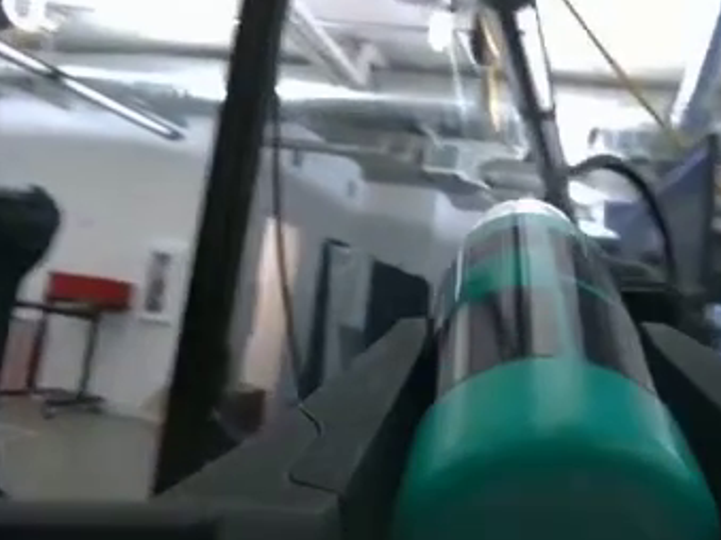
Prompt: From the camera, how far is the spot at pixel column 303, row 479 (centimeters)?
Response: 6.3

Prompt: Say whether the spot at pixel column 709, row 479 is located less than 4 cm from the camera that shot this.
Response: No

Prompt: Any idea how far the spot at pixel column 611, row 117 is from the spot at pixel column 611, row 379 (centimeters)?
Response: 434.0

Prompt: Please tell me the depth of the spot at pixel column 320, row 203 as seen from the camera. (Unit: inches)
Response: 194.1

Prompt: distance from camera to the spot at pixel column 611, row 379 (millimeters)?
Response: 70

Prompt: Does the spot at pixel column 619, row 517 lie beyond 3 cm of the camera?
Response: Yes

